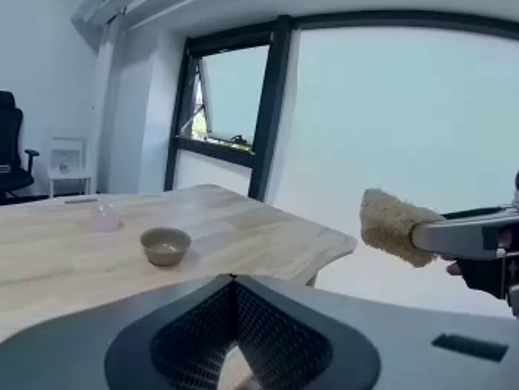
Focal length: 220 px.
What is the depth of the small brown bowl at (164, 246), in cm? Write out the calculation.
Real size: about 10.6 cm
Edge pixels: (143, 247), (188, 247)
Size in the image = 188 - 143 = 45 px
Depth = focal length * real size / size in the image = 220 * 10.6 / 45 = 51.8 cm
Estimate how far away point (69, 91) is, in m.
2.041
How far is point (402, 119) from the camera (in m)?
0.928
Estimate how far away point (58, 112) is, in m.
2.002
